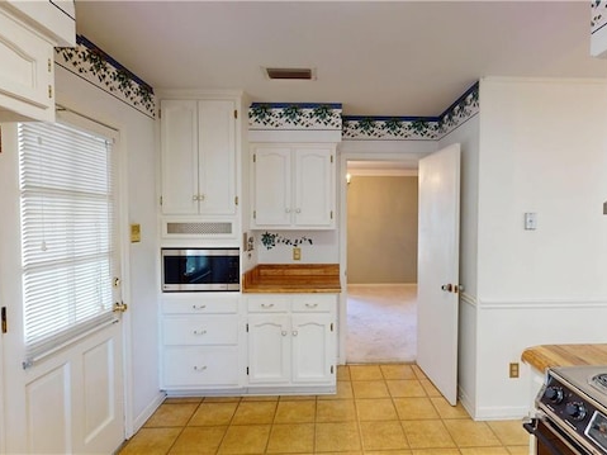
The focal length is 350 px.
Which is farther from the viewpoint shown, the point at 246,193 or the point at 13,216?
the point at 246,193

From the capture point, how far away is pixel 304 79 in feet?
8.10

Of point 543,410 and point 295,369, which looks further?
point 295,369

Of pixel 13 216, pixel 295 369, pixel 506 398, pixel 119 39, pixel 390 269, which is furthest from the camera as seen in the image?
pixel 390 269

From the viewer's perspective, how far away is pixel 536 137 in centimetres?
229

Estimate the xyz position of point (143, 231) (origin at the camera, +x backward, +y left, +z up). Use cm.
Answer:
(-263, 111, -3)

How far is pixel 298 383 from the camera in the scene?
9.38ft

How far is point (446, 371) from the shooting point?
270 centimetres

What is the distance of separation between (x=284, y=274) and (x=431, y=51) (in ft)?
7.41

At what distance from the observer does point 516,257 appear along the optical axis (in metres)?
2.34

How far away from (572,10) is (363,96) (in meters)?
1.49

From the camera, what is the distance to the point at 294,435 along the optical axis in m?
2.36

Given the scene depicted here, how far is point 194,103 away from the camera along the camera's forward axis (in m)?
2.80

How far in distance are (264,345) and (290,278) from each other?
0.73m

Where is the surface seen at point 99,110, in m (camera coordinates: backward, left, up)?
(-2.12, 1.13, 0.66)

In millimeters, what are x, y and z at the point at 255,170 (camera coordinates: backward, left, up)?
(-3163, 406, 501)

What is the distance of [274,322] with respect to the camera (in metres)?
2.84

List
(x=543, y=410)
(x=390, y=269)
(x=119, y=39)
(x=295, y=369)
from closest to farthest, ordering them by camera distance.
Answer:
(x=543, y=410)
(x=119, y=39)
(x=295, y=369)
(x=390, y=269)

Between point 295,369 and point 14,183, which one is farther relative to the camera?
point 295,369

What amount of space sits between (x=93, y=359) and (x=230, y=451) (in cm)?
97

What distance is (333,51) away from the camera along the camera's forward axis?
2.00 metres

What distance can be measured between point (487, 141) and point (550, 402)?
1.77 metres

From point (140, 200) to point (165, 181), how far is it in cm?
31
